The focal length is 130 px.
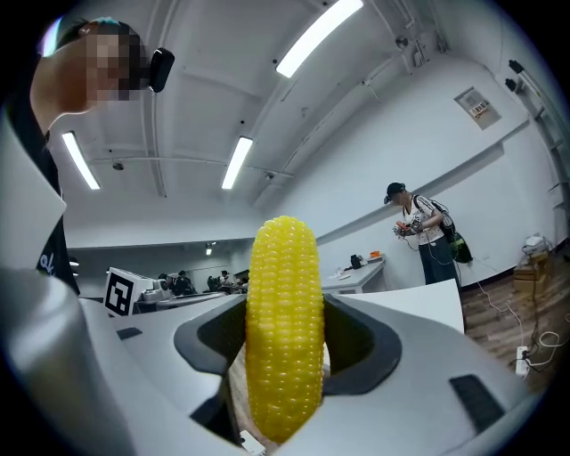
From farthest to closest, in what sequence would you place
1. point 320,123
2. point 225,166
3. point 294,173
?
1. point 294,173
2. point 225,166
3. point 320,123

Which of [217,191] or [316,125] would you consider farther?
[217,191]

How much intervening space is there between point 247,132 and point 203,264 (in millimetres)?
5186

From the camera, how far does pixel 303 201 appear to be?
113.40 inches

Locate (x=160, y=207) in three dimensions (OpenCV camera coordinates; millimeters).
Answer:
(-3062, -497, 2594)

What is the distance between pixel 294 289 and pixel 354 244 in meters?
2.35

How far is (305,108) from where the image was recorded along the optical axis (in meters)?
1.76

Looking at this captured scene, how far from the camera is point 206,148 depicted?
6.867 feet

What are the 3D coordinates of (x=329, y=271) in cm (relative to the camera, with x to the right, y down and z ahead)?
(88.4, 85.9, 255.1)

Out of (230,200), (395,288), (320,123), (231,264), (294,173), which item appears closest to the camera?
(395,288)

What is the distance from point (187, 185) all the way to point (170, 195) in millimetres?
609

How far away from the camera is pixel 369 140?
1643mm

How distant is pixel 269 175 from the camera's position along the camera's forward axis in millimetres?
2588

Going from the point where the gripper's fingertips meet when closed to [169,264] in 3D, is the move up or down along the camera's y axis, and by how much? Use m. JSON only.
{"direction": "down", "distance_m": 1.408}

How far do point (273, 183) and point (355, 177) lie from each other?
1.87 meters

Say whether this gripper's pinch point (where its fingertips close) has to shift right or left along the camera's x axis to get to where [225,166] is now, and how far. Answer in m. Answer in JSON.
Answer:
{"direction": "left", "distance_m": 1.290}

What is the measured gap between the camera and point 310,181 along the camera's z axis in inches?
105.38

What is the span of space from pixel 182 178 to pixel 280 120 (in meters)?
2.42

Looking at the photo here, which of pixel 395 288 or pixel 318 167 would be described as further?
pixel 318 167

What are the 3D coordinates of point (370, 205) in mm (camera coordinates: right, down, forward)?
(1256, -338, 1781)

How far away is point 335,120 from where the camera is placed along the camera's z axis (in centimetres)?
186.4

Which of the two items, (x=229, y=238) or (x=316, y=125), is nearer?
(x=316, y=125)

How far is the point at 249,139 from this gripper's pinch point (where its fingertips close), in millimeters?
2059

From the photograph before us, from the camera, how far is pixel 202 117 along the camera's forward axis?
5.078ft

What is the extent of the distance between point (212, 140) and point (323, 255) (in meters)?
3.05

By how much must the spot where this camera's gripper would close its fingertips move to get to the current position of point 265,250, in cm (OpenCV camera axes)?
(-0.7, -3.7, -1.5)

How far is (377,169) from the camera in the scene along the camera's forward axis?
5.365 ft
